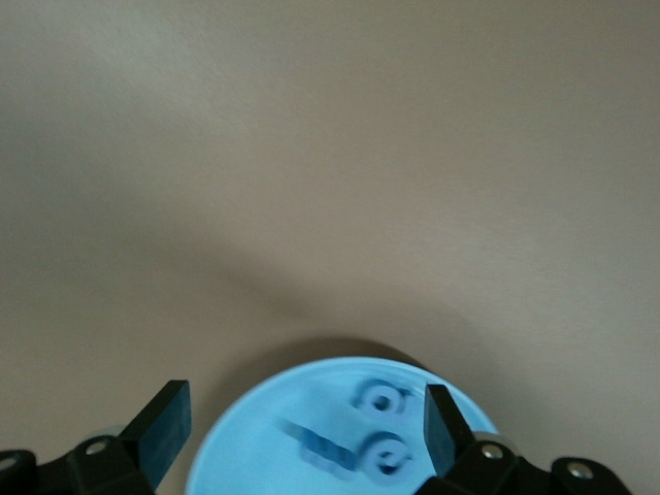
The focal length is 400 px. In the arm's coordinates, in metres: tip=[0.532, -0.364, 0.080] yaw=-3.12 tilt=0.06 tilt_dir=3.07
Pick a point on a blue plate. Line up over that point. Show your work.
Blue plate: pixel (331, 427)
Spot straight below the gripper: (308, 339)
Gap right in the picture ≈ 0.013 m
Gap up in the picture ≈ -0.056 m
Picture right, in the arm's axes = (cos(yaw), sin(yaw)) = (cos(-3.12), sin(-3.12)) = (-1.000, -0.022)
Picture up, in the arm's axes = (-sin(yaw), cos(yaw)) = (0.022, -1.000)
Move = gap right · picture right + gap up · picture up = 0.013 · (-1.000, -0.022) + (-0.056) · (0.022, -1.000) = (-0.014, 0.056) m
Goal = tip + move = (0.532, -0.364) + (-0.014, 0.056) = (0.518, -0.308) m
Length of the move = √((-0.014)² + 0.056²) = 0.058 m
Lined up before moving (within 0.02 m)? 0.058 ≥ 0.02, so no
